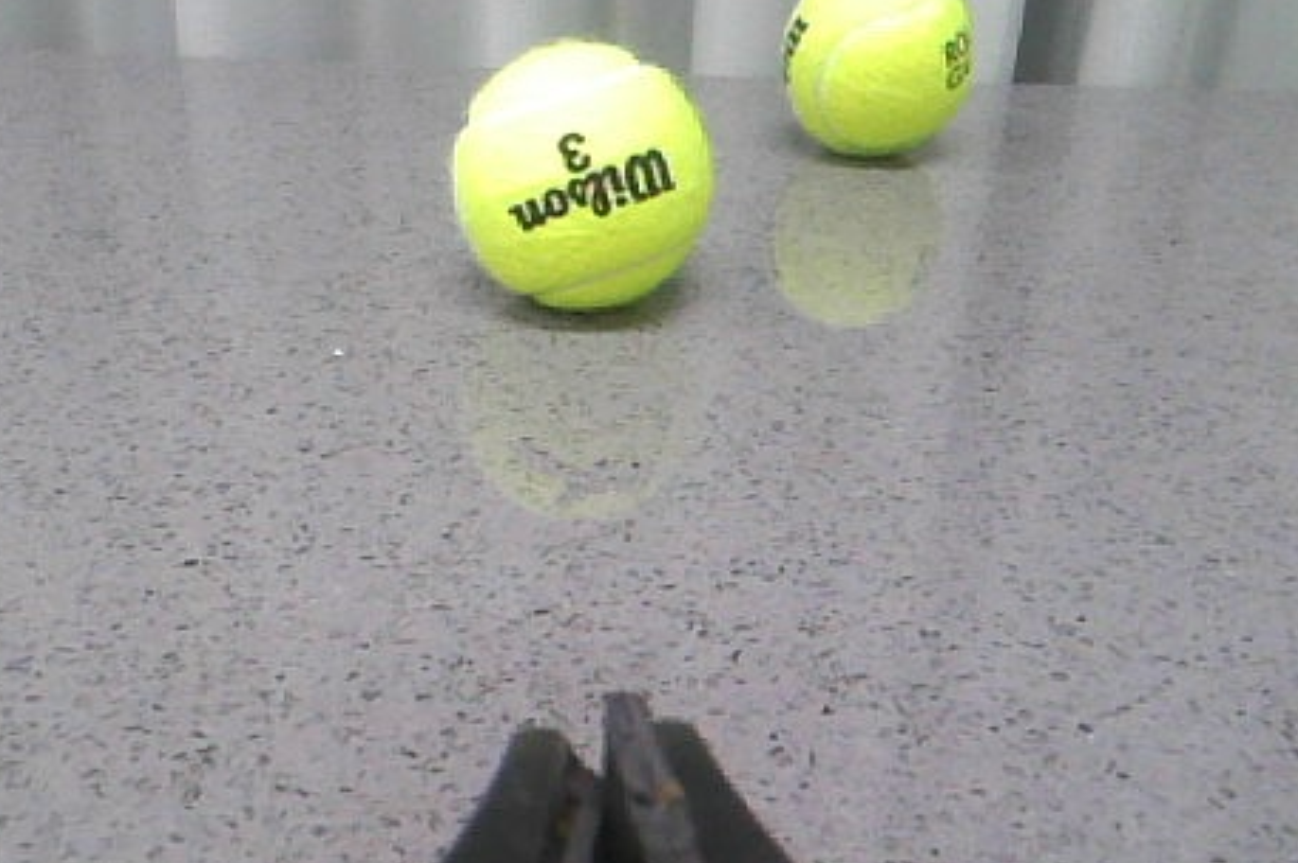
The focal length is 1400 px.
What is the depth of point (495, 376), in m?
0.331
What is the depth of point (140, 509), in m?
0.272
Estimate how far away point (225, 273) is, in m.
0.382
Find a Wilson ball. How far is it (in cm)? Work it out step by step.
Position in the image: (586, 171)
Edges: (583, 44), (583, 308)
Size in pixels = 308 - 44 = 264 px
Physical size: about 6.3 cm
Distance = focal length * physical size / size in pixels = 1400 * 6.3 / 264 = 33.4 cm
